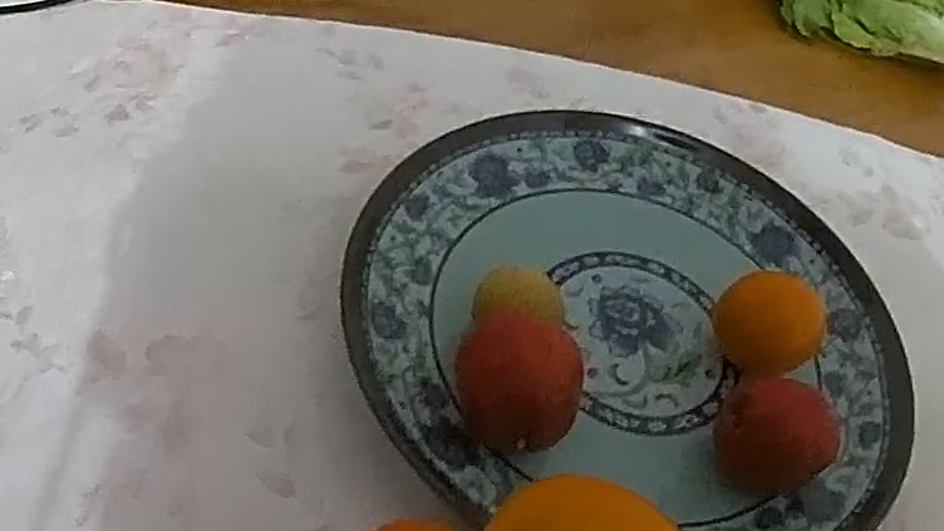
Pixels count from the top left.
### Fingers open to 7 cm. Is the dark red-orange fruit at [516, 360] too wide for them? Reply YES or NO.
NO.

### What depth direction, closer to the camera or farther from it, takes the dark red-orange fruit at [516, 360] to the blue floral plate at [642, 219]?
farther

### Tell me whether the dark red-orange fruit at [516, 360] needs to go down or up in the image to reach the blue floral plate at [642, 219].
up

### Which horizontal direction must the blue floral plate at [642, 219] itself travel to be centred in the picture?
left

